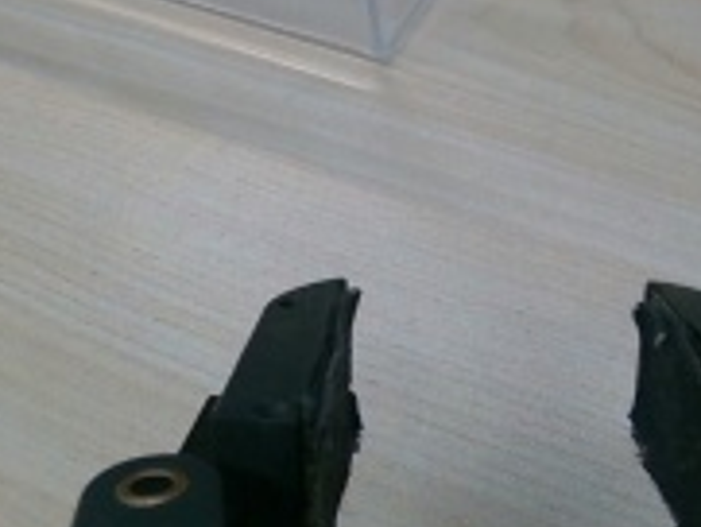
### Estimate depth: the spot at pixel <609, 230>.
It's 15.9 cm away.

### Camera distance of the spot at pixel <559, 215>?
The depth is 16.3 cm.

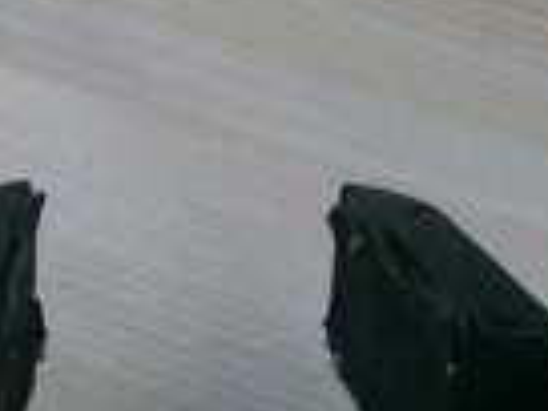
### Estimate depth: the spot at pixel <118, 296>.
It's 14.7 cm away.

### Camera distance of the spot at pixel <18, 199>?
The depth is 9.3 cm.

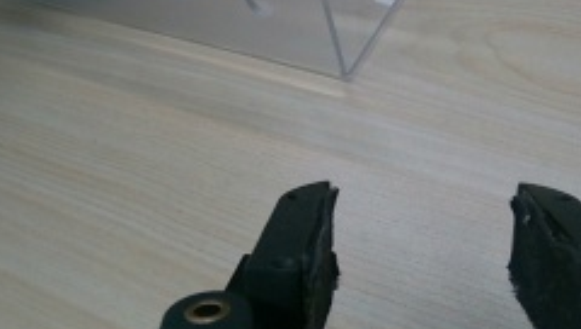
### Estimate depth: the spot at pixel <289, 56>.
It's 20.7 cm away.

### Camera distance of the spot at pixel <90, 303>?
The depth is 17.4 cm.

